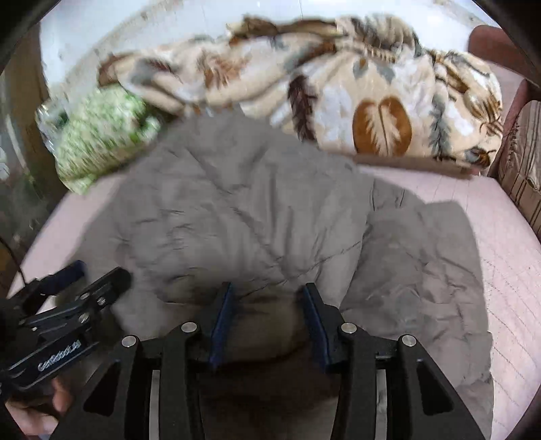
Along the viewing direction, how far away is point (330, 349)?
A. 11.5 centimetres B. 19.7 centimetres C. 33.7 centimetres D. 6.7 centimetres
Answer: D. 6.7 centimetres
Of the two, point (434, 241) and point (333, 91), which one is farther back?
A. point (434, 241) B. point (333, 91)
Answer: B. point (333, 91)
Measure point (434, 241) to point (342, 66), straight line.
A. 52.4 centimetres B. 33.9 centimetres
Answer: B. 33.9 centimetres
how far away is point (342, 66) from the camera in this shot
A. 27.1 centimetres B. 45.2 centimetres
Answer: A. 27.1 centimetres
Give me the depth of point (434, 157).
A. 27.8 centimetres B. 47.0 centimetres C. 134.4 centimetres D. 79.5 centimetres
Answer: A. 27.8 centimetres
How far from the camera would you say point (330, 147) is?
A. 18.2 centimetres B. 9.9 centimetres C. 33.4 centimetres D. 5.4 centimetres
Answer: C. 33.4 centimetres
